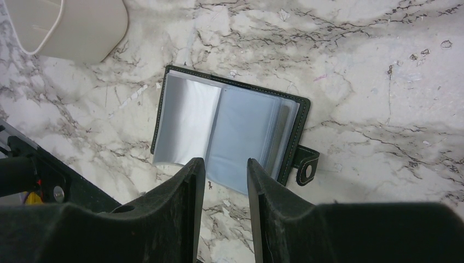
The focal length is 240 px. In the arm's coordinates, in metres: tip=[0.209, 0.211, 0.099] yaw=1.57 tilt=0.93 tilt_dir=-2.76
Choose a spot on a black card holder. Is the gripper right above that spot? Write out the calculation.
Black card holder: at (300, 156)
Going straight down, the gripper lands at: (263, 151)
Error right in the picture ≈ 0.029 m
Error up in the picture ≈ -0.005 m
Picture right, in the arm's axes = (cos(yaw), sin(yaw)) = (cos(1.57), sin(1.57)) = (0.001, 1.000)
Picture up, in the arm's axes = (-sin(yaw), cos(yaw)) = (-1.000, 0.001)
Move = error right · picture right + error up · picture up = 0.029 · (0.001, 1.000) + (-0.005) · (-1.000, 0.001) = (0.005, 0.029) m
Goal = tip + move = (0.209, 0.211) + (0.005, 0.029) = (0.214, 0.240) m
Distance to move = √(0.005² + 0.029²) = 0.029 m
Lined up (within 0.02 m)? 0.029 ≥ 0.02, so no
